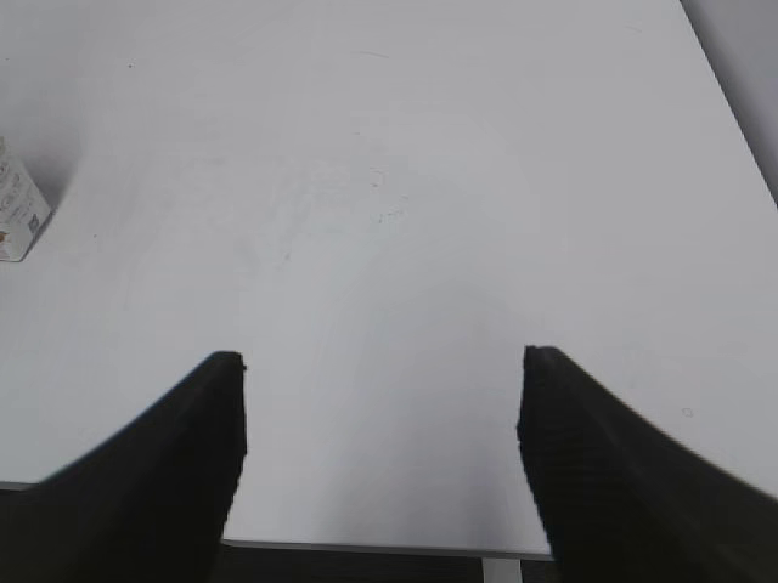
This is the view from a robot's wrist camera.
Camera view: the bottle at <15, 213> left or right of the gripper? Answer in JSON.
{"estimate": "left"}
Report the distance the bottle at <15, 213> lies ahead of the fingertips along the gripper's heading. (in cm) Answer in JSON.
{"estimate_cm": 28.7}
